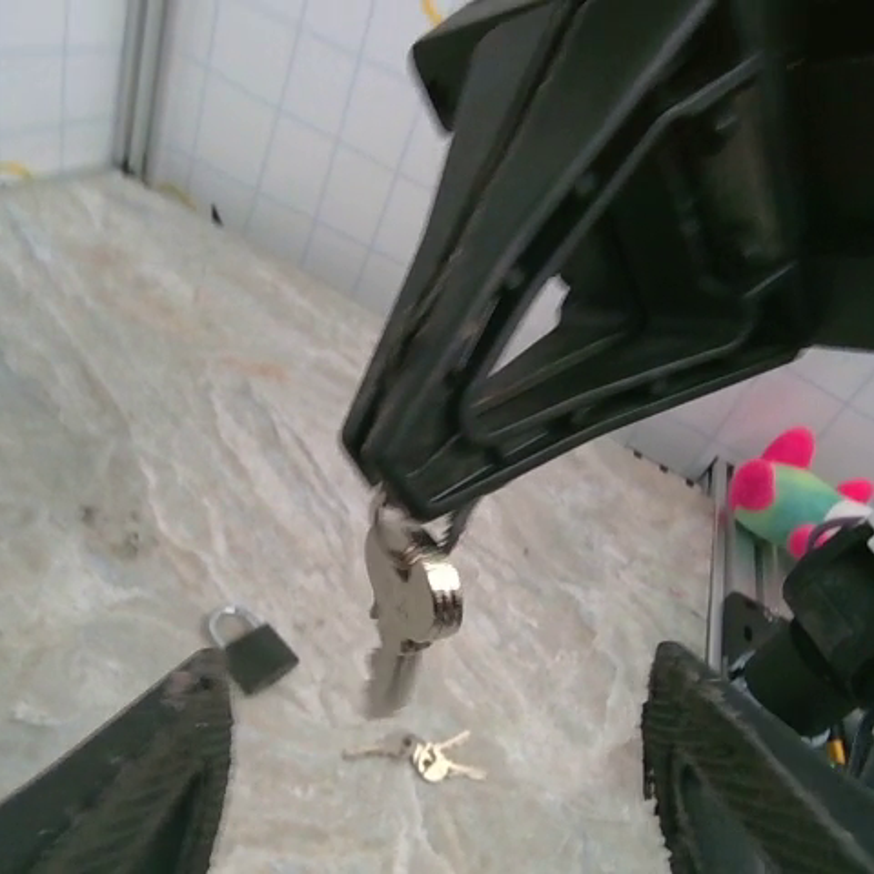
**What direction, left or right, puts the gripper in line with the small dark padlock near (252, 647)?**
left

**Estimate how much forward motion is left before the fingertips draw even with the small dark padlock near (252, 647). In inches, please. Digits only.**
8.3

